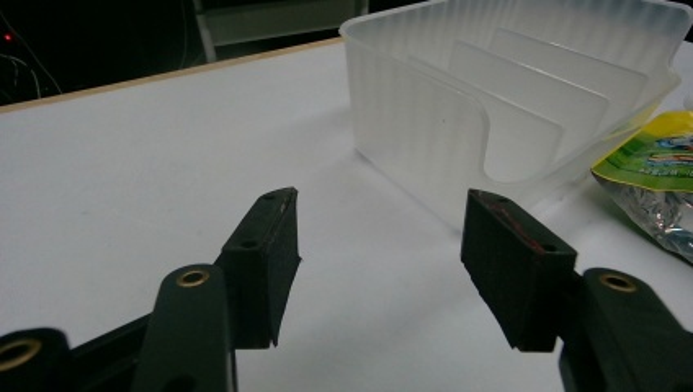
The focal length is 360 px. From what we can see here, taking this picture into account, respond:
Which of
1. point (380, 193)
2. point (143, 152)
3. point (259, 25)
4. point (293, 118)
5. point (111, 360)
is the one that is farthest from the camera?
point (259, 25)

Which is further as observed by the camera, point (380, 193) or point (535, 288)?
point (380, 193)

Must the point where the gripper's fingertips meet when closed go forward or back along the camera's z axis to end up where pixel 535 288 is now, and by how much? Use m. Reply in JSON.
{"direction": "back", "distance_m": 0.044}

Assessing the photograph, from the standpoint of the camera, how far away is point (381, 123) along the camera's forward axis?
237 mm

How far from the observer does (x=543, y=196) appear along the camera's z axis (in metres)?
0.235

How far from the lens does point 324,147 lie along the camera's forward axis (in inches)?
11.29

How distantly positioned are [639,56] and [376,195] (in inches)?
9.74

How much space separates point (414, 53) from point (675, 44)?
200 millimetres

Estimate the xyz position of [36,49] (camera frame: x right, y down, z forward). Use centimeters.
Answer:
(-122.2, -57.8, 138.9)

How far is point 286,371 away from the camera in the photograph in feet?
0.535

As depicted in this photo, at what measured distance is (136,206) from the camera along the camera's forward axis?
0.237 metres

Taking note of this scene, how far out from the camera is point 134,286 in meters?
0.194

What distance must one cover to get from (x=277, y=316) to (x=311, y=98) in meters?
0.294

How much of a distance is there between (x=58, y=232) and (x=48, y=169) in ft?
0.250

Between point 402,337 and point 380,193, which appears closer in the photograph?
point 402,337

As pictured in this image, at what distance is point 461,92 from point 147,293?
19.3 cm

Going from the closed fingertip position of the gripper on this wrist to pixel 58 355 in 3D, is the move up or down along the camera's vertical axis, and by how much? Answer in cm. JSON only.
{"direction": "down", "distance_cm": 1.7}

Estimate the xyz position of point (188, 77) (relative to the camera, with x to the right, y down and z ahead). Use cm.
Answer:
(-16.8, -12.6, 37.5)

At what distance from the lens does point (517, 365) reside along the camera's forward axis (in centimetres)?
16.6

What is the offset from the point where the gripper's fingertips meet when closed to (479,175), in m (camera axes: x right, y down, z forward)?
(0.060, -0.018, 0.072)

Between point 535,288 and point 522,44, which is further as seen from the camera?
point 522,44

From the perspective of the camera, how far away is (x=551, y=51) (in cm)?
29.1

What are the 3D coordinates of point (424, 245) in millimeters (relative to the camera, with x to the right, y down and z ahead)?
(47, 30, 217)

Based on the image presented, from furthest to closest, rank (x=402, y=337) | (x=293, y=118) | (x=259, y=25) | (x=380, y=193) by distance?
(x=259, y=25)
(x=293, y=118)
(x=380, y=193)
(x=402, y=337)

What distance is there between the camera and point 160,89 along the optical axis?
355 millimetres

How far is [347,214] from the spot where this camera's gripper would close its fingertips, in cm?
12.2

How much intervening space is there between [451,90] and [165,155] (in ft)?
0.724
